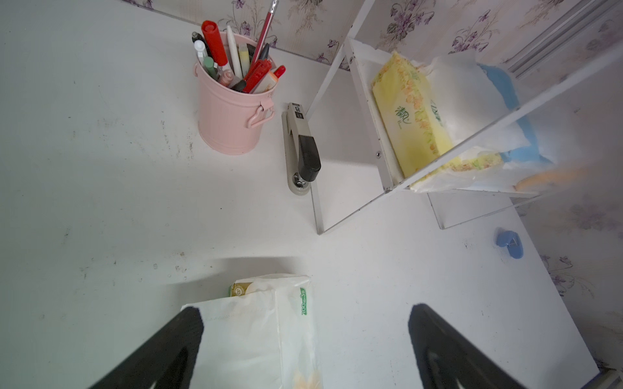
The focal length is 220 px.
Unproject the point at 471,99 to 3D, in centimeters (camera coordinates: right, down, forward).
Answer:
(17.5, -9.2, 23.3)

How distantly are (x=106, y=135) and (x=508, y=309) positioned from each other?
0.735 meters

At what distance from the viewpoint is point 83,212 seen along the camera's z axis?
23.6 centimetres

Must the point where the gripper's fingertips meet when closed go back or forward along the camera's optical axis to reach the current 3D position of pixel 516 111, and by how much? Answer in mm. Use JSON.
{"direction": "forward", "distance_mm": 28}

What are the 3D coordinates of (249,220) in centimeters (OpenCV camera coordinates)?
(-8.0, 3.7, 30.3)

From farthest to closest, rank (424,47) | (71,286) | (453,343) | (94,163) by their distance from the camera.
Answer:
(424,47)
(94,163)
(71,286)
(453,343)

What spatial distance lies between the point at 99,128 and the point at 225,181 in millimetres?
162

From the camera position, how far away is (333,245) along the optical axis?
339 millimetres

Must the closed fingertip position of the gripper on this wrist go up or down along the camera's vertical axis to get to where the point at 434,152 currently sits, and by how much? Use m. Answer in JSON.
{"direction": "up", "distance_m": 0.081}

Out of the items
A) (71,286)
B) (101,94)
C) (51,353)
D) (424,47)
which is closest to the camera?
(51,353)

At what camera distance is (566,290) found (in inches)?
22.67

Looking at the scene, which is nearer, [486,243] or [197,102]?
[197,102]

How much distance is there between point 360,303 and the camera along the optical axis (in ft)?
1.047

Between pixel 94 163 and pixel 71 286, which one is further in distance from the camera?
pixel 94 163

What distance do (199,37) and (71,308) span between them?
0.274m

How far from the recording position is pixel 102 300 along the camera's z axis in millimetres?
215

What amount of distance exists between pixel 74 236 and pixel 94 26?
30.2 centimetres

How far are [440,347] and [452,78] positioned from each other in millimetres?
257

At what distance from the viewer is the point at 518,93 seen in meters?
0.246

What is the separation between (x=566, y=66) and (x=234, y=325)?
96.1cm

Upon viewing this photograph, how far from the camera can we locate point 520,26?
58.0cm

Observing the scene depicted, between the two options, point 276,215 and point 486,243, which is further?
point 486,243

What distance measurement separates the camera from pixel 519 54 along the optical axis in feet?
2.144

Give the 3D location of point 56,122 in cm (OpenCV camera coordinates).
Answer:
(-29.8, -7.8, 25.9)

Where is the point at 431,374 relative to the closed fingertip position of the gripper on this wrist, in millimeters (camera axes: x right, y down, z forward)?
(46, 14, -14)

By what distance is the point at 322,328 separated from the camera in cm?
28.4

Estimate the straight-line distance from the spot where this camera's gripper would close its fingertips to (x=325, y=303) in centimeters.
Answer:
22.6
